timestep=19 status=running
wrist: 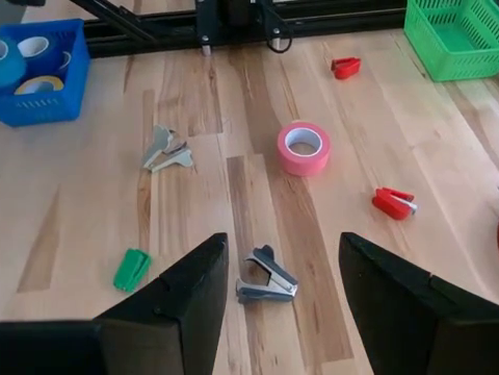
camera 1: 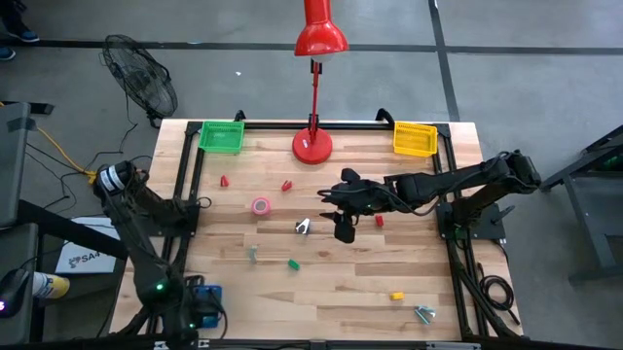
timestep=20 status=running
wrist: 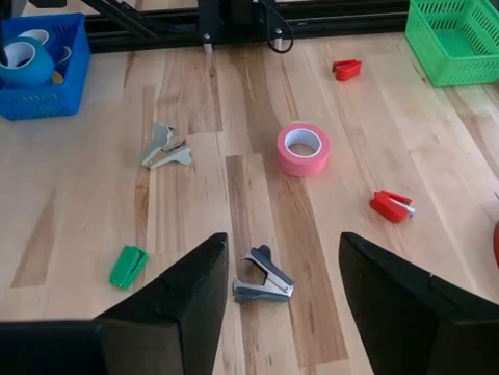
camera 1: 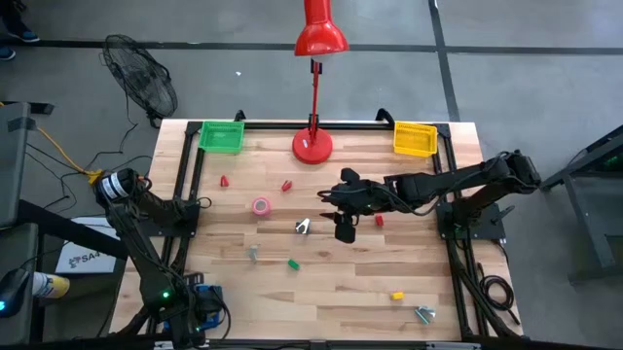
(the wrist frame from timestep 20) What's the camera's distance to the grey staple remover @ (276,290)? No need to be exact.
0.31 m
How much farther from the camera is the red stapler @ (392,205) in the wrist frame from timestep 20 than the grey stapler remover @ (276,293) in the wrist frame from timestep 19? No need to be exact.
0.05 m
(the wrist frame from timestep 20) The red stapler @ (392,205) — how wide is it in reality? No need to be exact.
0.03 m
